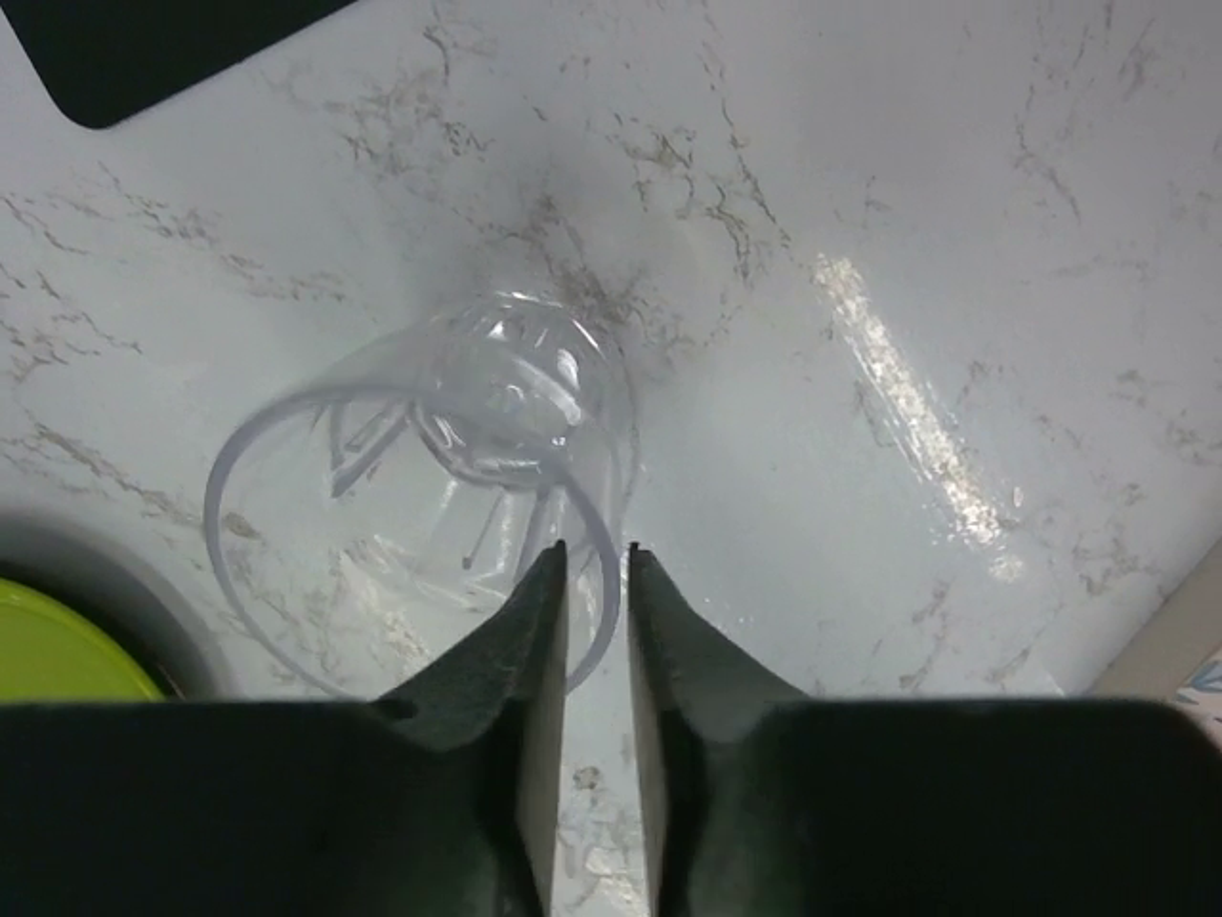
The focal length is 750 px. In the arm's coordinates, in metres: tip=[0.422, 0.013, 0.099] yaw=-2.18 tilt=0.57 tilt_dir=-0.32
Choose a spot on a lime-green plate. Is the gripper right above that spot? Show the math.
Lime-green plate: pixel (58, 658)
Spot straight below the gripper: (648, 441)
Offset right in the image: about -0.224 m
Offset up in the image: about -0.094 m
Image right, in the arm's axes = (cos(yaw), sin(yaw)) = (cos(-2.18), sin(-2.18)) = (-0.572, -0.820)
Image up, in the arm's axes = (-sin(yaw), cos(yaw)) = (0.820, -0.572)
Move = offset right * image right + offset up * image up = -0.224 * (-0.572, -0.820) + (-0.094) * (0.820, -0.572) = (0.051, 0.237) m
Goal = tip + move = (0.422, 0.013) + (0.051, 0.237) = (0.473, 0.250) m
Length of the move = sqrt(0.051^2 + 0.237^2) = 0.242 m
Lined up (within 0.02 m)? 0.242 >= 0.02, so no
